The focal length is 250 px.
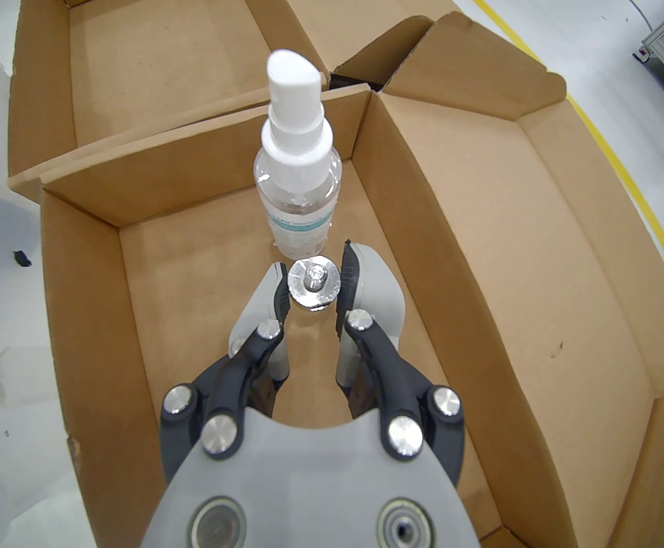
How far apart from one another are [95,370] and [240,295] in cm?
9.2

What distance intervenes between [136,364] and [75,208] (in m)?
0.111

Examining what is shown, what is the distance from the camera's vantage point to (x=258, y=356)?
0.259ft

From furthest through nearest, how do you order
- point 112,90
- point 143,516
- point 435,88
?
point 112,90 → point 435,88 → point 143,516

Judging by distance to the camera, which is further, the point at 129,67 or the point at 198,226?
the point at 129,67

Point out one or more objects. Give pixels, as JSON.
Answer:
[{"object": "clear spray bottle", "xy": [296, 186]}]

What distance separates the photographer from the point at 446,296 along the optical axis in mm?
155

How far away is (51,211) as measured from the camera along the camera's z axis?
0.134 m

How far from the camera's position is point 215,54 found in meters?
0.238

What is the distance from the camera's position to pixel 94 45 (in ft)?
0.778

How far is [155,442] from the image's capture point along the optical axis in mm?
155

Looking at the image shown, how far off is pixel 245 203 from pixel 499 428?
0.236 m

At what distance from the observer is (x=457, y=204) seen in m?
0.144

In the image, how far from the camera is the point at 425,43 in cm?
13.8

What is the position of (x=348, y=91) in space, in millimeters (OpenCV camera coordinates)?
(16, -110, 153)

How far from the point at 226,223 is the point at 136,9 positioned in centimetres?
29.9

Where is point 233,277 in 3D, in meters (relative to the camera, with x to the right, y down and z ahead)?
(-0.069, 0.009, 0.190)

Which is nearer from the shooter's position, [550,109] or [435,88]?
[435,88]
